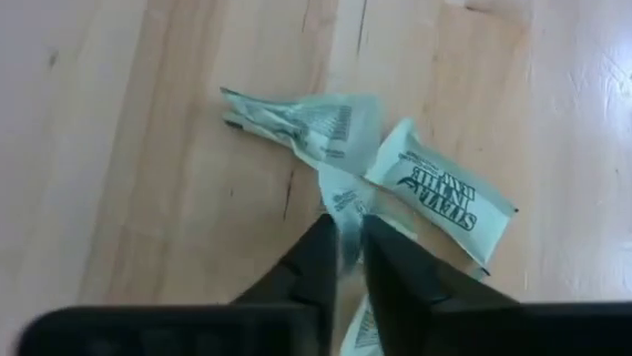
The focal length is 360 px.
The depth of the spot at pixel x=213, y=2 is 13.9 cm.
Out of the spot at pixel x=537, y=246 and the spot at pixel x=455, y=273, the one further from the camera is the spot at pixel x=537, y=246.
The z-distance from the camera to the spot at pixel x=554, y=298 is 13.9 cm.
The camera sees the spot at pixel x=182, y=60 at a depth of 13.3 cm.
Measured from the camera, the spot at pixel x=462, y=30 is 15.3 cm away.
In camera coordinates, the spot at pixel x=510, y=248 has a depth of 14.0 cm.
